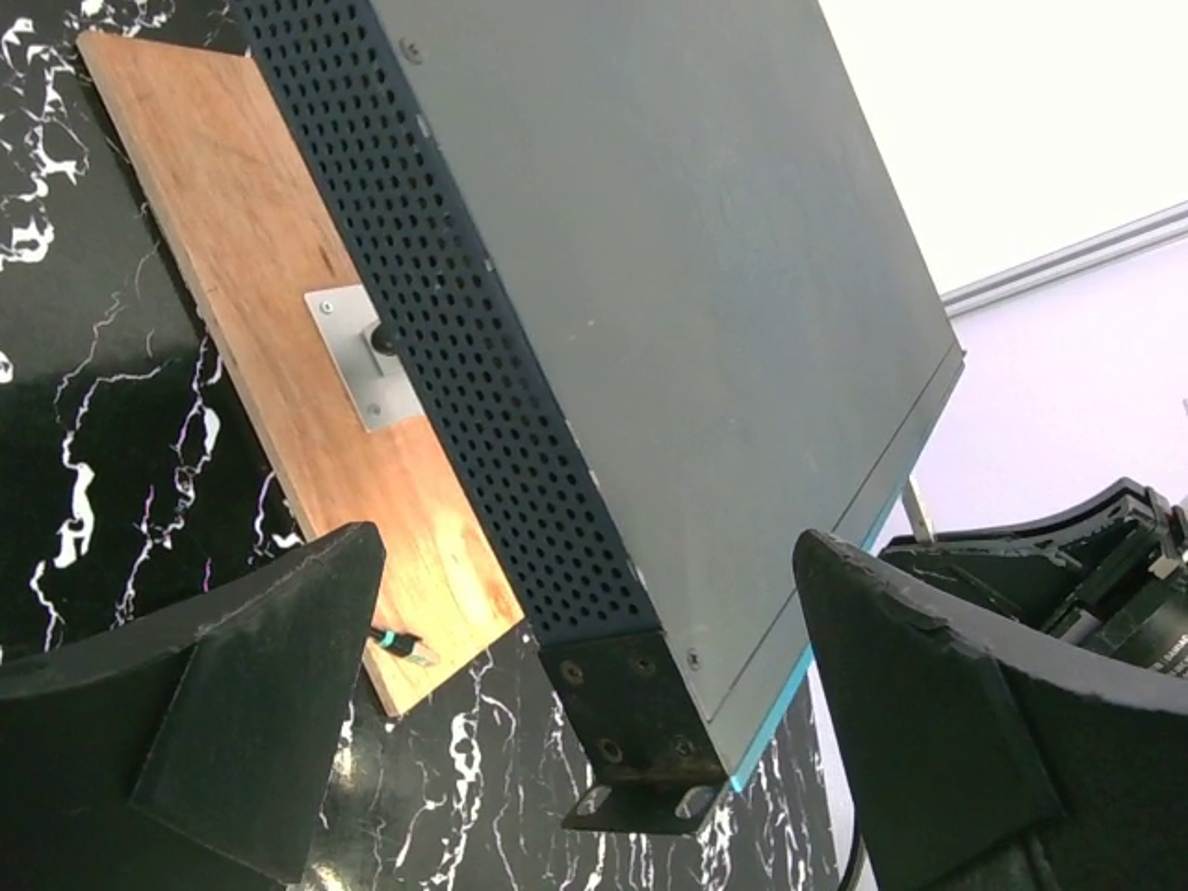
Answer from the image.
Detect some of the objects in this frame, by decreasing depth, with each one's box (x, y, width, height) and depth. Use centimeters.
silver metal plate: [304, 286, 119, 147]; 49.8 cm
wooden board: [78, 33, 444, 682]; 45.1 cm

